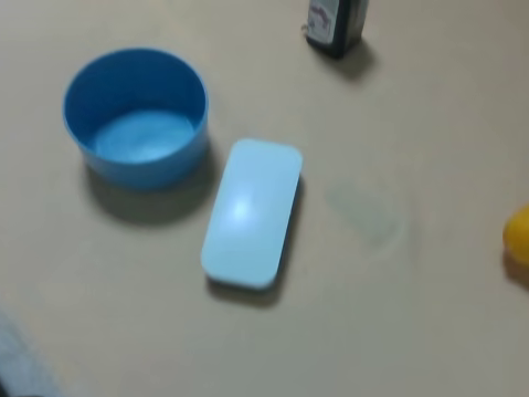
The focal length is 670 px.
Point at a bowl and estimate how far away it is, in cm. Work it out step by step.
Position in the image: (137, 111)
Opposite edges: (135, 49), (135, 187)
Size in pixels = 187 - 49 = 138 px
True size: about 11.1 cm
Depth = focal length * true size / size in pixels = 670 * 11.1 / 138 = 53.9 cm
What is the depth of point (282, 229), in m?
0.528
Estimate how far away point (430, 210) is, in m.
0.564
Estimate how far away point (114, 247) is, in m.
0.539
